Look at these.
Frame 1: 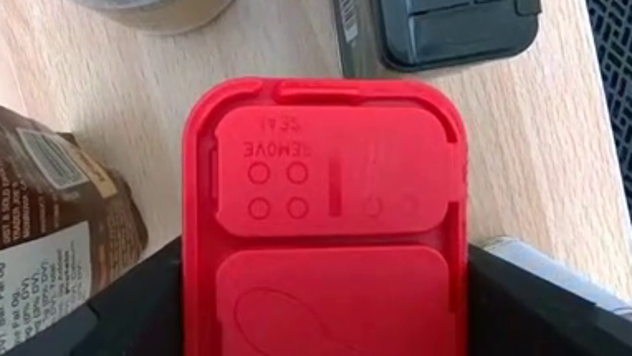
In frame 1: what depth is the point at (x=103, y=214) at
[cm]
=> about 15.4 cm
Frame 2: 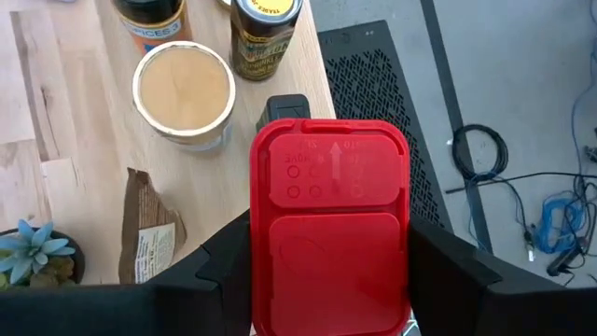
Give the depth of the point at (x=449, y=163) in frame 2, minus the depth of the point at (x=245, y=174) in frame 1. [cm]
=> 130.5 cm
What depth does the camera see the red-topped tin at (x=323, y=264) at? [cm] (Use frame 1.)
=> about 8.4 cm
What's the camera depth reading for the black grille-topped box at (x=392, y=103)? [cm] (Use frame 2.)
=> about 70.4 cm
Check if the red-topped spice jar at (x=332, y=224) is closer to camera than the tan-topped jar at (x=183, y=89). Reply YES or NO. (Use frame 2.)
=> YES
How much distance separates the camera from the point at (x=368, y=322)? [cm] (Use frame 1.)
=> about 8.6 cm
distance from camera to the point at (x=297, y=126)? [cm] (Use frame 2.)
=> about 8.8 cm
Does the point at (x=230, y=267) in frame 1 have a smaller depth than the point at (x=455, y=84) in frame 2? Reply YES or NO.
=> YES
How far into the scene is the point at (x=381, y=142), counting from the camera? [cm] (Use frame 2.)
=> about 8.7 cm
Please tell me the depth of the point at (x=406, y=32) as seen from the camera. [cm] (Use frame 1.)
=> about 10.3 cm
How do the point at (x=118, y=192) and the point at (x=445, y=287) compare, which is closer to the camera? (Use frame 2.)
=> the point at (x=445, y=287)
